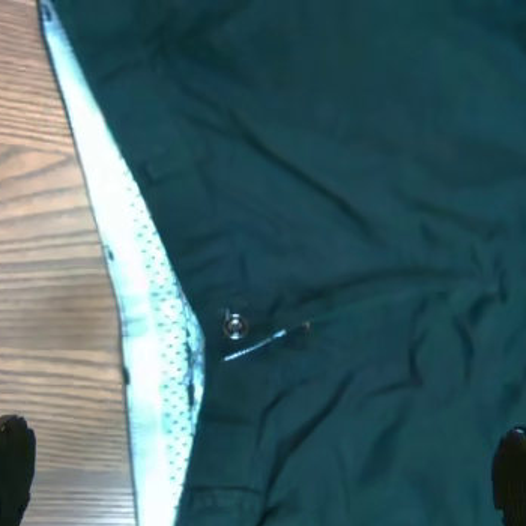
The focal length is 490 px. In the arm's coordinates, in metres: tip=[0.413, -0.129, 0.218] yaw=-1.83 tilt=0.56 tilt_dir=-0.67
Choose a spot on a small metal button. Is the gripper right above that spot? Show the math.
Small metal button: pixel (233, 325)
Spot straight below the gripper: (182, 340)
Offset right in the picture ≈ 0.034 m
Offset up in the picture ≈ 0.009 m
Picture right, in the arm's axes = (cos(yaw), sin(yaw)) = (cos(-1.83), sin(-1.83)) = (-0.256, -0.967)
Picture up, in the arm's axes = (-sin(yaw), cos(yaw)) = (0.967, -0.256)
Move = offset right * picture right + offset up * picture up = 0.034 * (-0.256, -0.967) + 0.009 * (0.967, -0.256) = (0.000, -0.035) m
New position = tip + move = (0.413, -0.129) + (0.000, -0.035) = (0.413, -0.164) m
Length of the move = sqrt(0.000^2 + (-0.035)^2) = 0.035 m
Lined up (within 0.02 m)? 0.035 >= 0.02, so no
